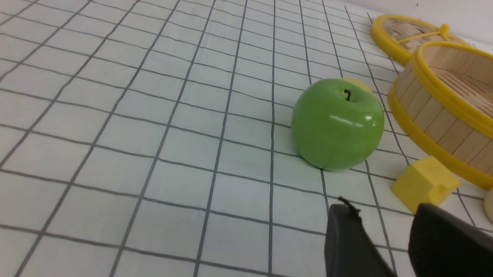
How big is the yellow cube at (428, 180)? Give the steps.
Actual size ≈ 5.0 cm
Edge pixels: (405, 205), (444, 165)
Apparent size = √((444 − 405)² + (205 − 165)²) = 56 px
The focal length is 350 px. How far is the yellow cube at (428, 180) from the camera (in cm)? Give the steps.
Depth = focal length × actual size ÷ apparent size = 350 × 5.0 ÷ 56 = 31.2 cm
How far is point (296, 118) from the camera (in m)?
0.313
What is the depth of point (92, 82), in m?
0.330
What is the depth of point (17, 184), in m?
0.236
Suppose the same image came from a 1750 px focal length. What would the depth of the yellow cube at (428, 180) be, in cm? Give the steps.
Depth = focal length × actual size ÷ apparent size = 1750 × 5.0 ÷ 56 = 156.2 cm
